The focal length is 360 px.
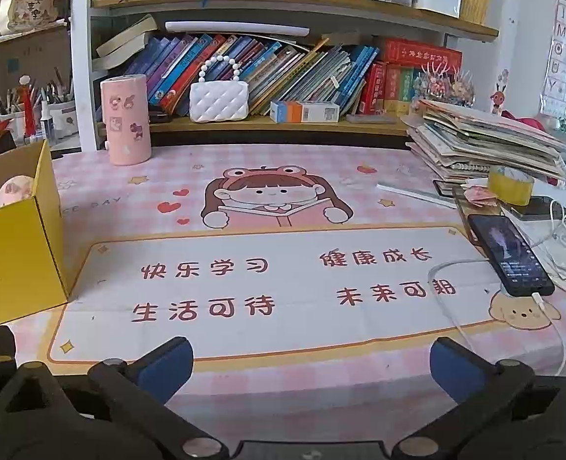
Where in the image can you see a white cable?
[538, 300]

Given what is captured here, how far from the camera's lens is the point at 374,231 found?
0.475m

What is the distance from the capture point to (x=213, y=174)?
2.020ft

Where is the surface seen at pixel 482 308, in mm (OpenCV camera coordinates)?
(212, 82, 346)

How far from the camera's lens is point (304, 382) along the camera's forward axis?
26.9 centimetres

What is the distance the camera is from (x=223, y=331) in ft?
1.023

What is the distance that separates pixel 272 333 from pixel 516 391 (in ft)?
0.852

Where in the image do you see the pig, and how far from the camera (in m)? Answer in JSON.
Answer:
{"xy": [15, 189], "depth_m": 0.320}

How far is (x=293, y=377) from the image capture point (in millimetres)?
272

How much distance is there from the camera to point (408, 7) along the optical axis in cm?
65.0

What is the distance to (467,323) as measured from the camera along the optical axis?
12.93 inches

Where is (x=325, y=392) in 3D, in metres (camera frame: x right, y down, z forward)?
(0.032, 0.126, 0.266)

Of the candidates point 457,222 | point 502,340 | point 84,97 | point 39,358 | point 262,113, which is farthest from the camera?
point 262,113

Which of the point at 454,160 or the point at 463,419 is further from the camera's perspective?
the point at 454,160

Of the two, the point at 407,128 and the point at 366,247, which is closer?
the point at 366,247

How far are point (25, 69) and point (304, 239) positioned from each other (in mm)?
1041

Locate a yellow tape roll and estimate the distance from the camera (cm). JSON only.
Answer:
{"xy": [511, 184], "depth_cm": 53.7}

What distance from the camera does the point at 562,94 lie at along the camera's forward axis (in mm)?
1045

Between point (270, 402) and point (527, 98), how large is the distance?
1330mm

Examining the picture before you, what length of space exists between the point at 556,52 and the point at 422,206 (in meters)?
1.074
